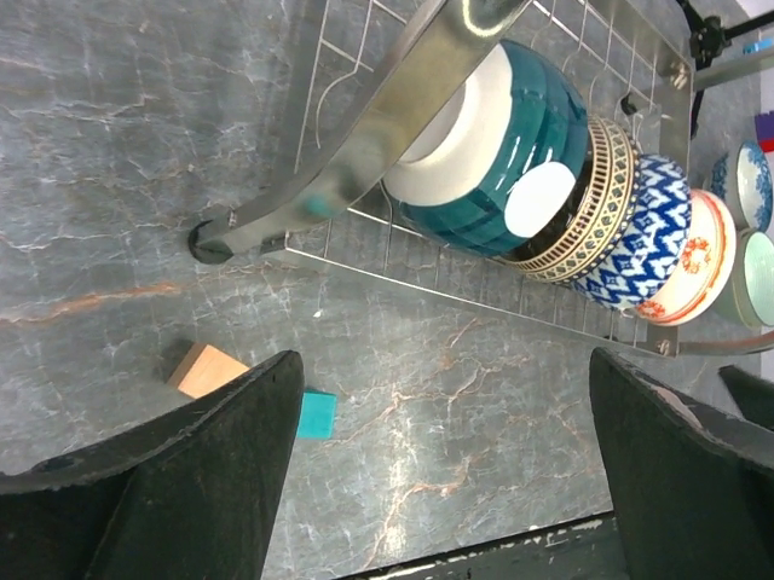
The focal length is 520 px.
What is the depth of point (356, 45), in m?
0.34
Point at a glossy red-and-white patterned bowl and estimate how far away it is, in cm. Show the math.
Position in the image: (697, 283)
Edge pixels: (667, 325), (724, 205)
Size in the image = √((724 − 667)² + (325 − 205)²) = 133 px
Physical size ≈ 9.9 cm
Depth = focal length × physical size / size in the image = 520 × 9.9 / 133 = 38.7 cm
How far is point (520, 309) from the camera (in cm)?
43.6
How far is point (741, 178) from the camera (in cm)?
67.1
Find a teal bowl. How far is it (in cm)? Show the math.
Position in the image: (479, 181)
Edge pixels: (433, 238), (567, 81)
Size in the image = √((567 − 433)² + (238 − 81)²) = 206 px
Physical size ≈ 10.1 cm
Depth = focal length × physical size / size in the image = 520 × 10.1 / 206 = 25.5 cm
